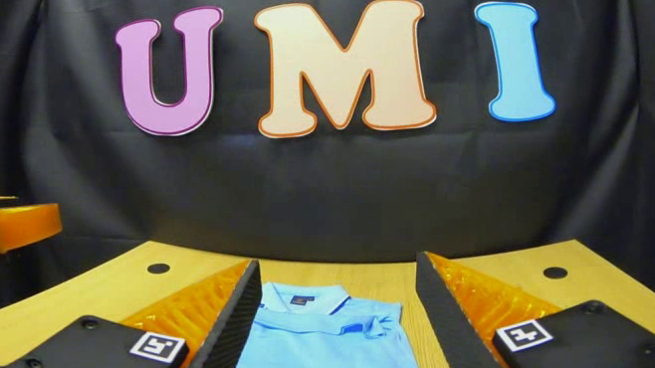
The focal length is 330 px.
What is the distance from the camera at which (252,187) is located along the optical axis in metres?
0.65

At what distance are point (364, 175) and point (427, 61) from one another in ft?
0.96

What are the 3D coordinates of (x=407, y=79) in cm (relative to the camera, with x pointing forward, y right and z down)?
(58.0, 15.9, -23.0)

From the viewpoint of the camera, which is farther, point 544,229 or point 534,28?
point 544,229

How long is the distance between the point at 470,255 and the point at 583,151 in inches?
15.95

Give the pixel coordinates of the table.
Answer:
[591, 288]

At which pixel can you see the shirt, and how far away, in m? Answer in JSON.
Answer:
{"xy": [326, 354], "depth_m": 0.383}

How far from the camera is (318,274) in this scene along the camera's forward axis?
2.105ft

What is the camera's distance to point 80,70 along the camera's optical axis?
537 millimetres

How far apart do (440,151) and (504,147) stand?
14.7 centimetres

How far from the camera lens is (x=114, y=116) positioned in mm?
602

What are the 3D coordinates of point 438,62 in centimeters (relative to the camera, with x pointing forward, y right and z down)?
(57.3, 22.8, -27.3)

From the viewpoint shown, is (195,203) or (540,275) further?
(195,203)

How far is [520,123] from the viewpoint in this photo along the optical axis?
0.58 metres

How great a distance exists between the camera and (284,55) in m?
0.57

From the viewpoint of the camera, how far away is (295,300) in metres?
0.54

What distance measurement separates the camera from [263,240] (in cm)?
69.3

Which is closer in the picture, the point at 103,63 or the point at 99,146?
the point at 103,63

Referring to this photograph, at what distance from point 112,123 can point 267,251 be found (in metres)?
0.49
